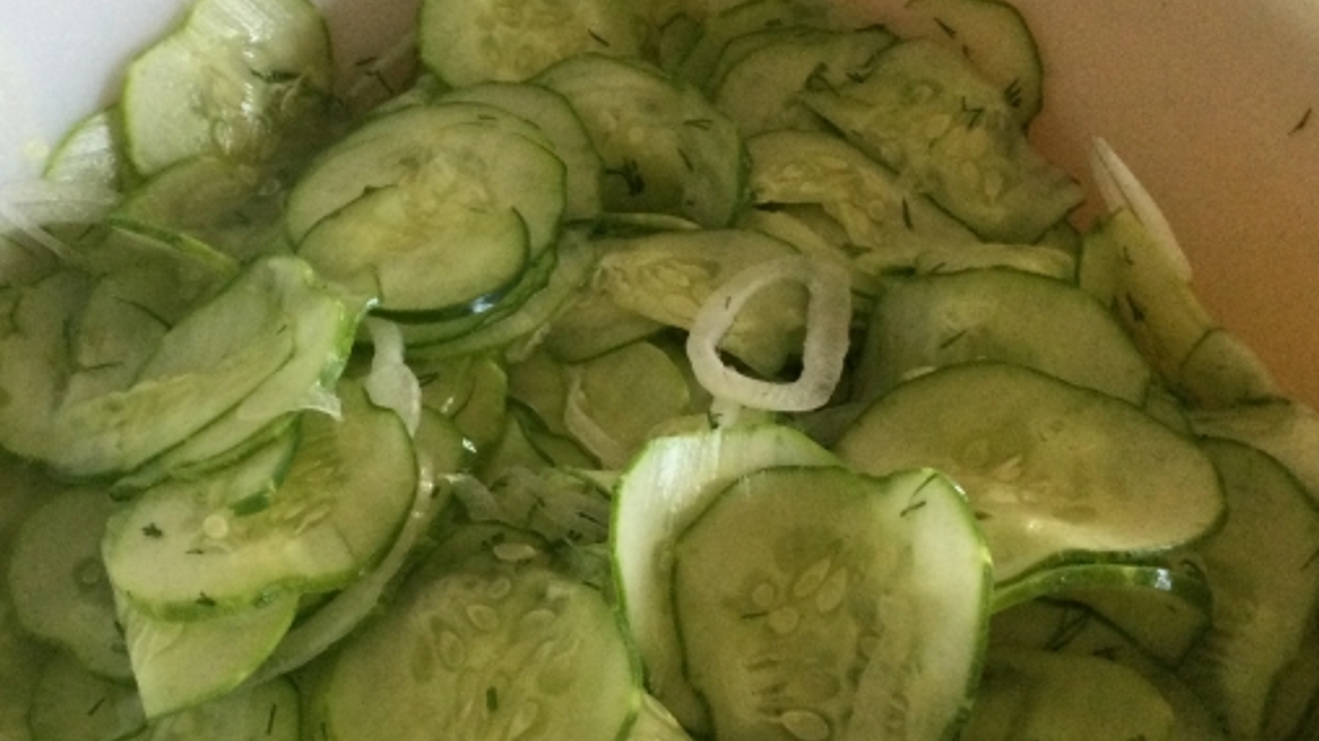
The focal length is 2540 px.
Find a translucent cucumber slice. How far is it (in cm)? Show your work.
Location: (1044, 464)
Edge pixels: (865, 412), (1218, 518)
Size in pixels = √((1218 − 865)² + (518 − 412)²) = 369 px
Real size ≈ 5.3 cm
Depth = focal length × real size ÷ size in pixels = 2540 × 5.3 ÷ 369 = 36.5 cm
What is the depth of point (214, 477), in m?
0.361
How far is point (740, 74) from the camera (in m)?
0.432
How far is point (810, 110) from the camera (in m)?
0.429
